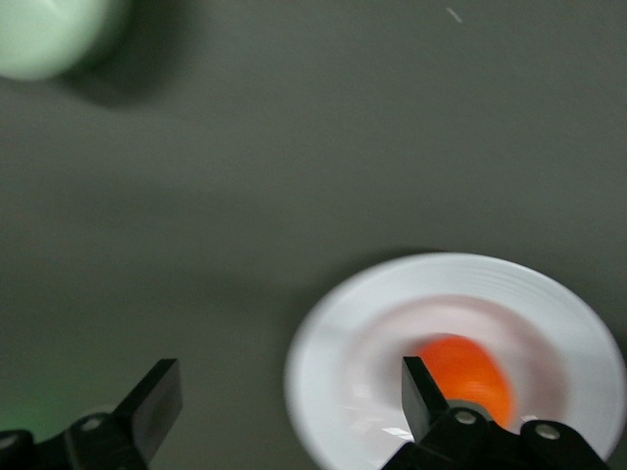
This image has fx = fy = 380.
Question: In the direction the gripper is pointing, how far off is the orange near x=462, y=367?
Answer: 3.2in ahead.

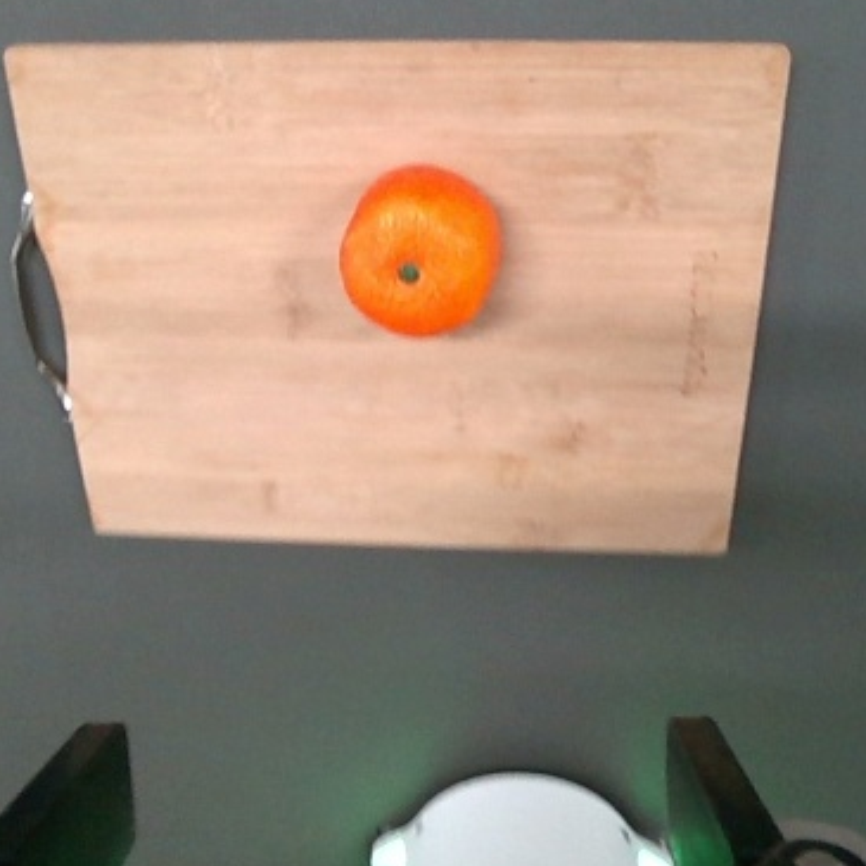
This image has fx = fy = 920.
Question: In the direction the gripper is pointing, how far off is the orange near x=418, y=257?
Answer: 8.1in ahead.

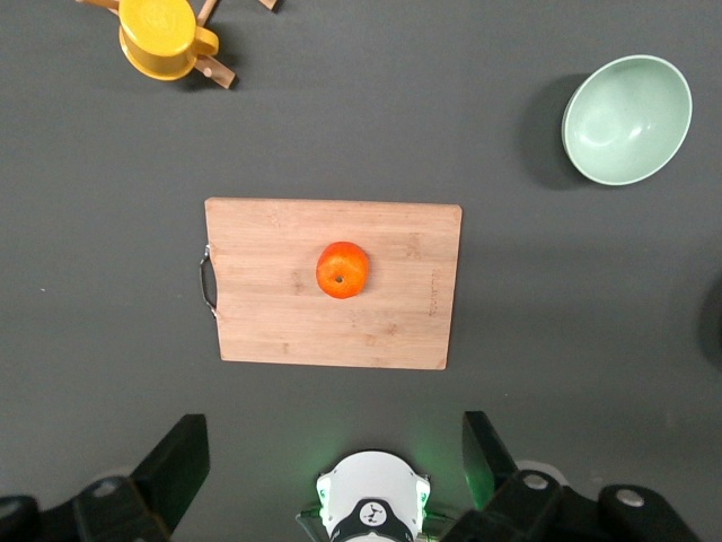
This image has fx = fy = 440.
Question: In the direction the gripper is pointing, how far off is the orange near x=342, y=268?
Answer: 14.5in ahead.

